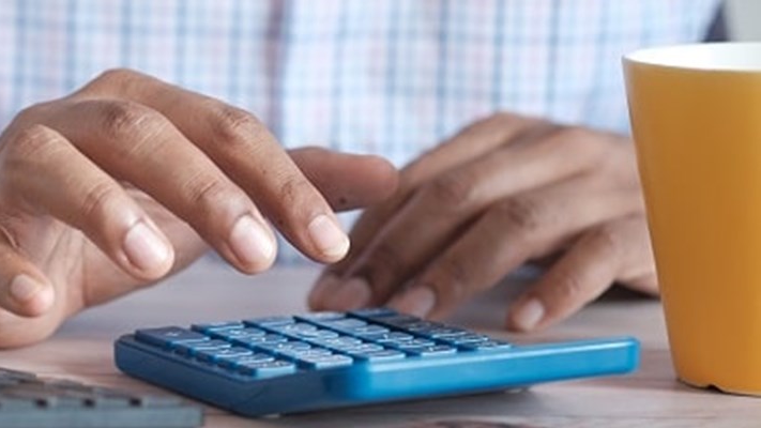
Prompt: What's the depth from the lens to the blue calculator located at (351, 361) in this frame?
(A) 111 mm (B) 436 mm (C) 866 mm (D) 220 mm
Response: C

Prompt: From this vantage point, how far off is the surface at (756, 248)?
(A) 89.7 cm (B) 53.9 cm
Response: A

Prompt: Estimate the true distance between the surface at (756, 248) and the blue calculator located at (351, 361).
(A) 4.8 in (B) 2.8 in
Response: A

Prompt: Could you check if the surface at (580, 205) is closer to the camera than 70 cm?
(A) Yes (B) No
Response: B

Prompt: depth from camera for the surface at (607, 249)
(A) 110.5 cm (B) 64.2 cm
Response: A

